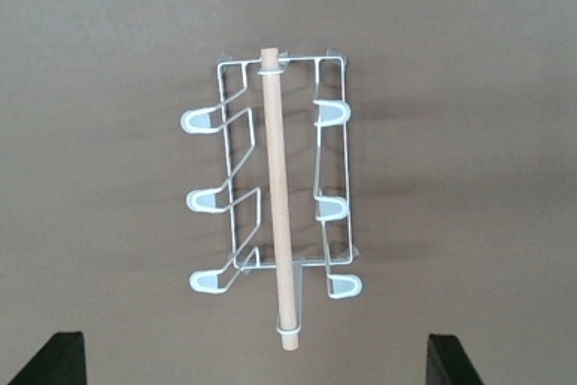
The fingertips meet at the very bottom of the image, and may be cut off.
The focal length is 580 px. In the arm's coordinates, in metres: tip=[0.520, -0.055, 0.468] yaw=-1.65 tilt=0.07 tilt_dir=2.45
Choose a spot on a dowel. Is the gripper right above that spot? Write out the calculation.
Dowel: pixel (269, 55)
Where the gripper would land: (300, 145)
Error right in the picture ≈ -0.017 m
Error up in the picture ≈ 0.093 m
Picture right, in the arm's axes = (cos(yaw), sin(yaw)) = (cos(-1.65), sin(-1.65)) = (-0.079, -0.997)
Picture up, in the arm's axes = (-sin(yaw), cos(yaw)) = (0.997, -0.079)
Move = error right × picture right + error up × picture up = -0.017 × (-0.079, -0.997) + 0.093 × (0.997, -0.079) = (0.094, 0.010) m
Goal = tip + move = (0.520, -0.055) + (0.094, 0.010) = (0.614, -0.045) m
Distance to move = √(0.094² + 0.010²) = 0.095 m
Lined up (within 0.02 m)? 0.095 ≥ 0.02, so no
